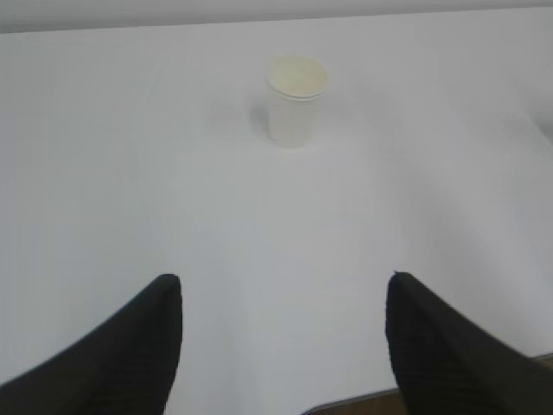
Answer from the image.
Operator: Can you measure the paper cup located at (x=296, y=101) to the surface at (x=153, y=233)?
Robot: 19.5 cm.
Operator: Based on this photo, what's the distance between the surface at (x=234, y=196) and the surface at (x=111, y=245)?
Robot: 12.9 cm.
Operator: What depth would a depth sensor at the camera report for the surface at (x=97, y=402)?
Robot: 7.2 cm.
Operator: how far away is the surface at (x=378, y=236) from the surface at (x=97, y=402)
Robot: 38.1 cm.
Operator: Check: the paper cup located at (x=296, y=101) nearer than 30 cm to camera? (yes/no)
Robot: No.
